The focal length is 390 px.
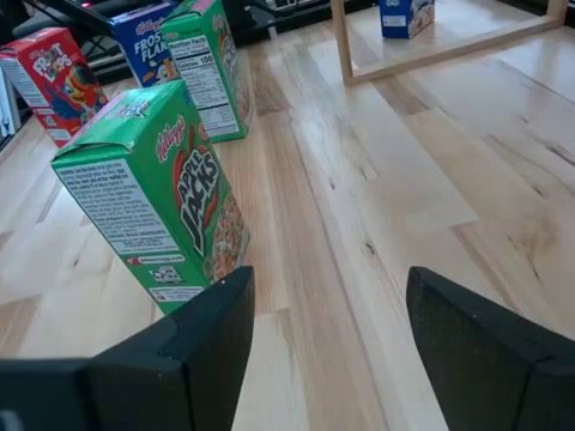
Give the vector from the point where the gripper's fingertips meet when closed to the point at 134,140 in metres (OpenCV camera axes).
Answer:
(-0.081, -0.052, 0.063)

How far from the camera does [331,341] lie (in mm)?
212

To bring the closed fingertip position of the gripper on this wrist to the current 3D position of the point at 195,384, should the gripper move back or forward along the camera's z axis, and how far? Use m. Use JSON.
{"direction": "back", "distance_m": 0.046}

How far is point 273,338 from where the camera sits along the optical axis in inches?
8.78

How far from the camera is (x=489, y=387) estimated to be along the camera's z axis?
66 millimetres

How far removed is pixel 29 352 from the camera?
0.851 ft

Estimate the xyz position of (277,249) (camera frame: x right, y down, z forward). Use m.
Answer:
(-0.007, 0.024, 0.277)

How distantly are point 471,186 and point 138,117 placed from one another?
0.742ft

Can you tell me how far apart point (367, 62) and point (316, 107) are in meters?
0.120

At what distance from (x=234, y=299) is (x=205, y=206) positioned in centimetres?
15.2

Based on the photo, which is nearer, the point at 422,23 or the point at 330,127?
the point at 330,127

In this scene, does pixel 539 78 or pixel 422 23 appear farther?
pixel 422 23

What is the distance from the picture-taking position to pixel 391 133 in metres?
0.354

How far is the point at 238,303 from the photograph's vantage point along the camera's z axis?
86 mm

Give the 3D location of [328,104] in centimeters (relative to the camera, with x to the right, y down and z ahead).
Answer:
(4.6, -12.3, 42.8)

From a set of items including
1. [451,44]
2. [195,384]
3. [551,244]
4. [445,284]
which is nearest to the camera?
[195,384]

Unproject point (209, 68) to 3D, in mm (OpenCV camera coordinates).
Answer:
(-74, -139, 365)

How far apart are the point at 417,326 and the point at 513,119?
30.3cm

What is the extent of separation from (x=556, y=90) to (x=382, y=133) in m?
0.163

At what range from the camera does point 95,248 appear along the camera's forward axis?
1.086ft

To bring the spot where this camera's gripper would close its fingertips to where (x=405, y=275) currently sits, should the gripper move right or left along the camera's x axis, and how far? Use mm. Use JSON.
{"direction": "right", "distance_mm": 59}

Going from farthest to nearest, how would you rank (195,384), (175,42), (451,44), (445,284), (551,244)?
(451,44) → (175,42) → (551,244) → (445,284) → (195,384)

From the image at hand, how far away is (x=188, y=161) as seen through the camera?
8.45 inches

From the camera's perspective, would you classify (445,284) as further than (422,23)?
No

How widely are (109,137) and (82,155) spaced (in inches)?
0.56

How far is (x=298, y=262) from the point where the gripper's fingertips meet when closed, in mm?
154

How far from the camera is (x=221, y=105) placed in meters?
0.392
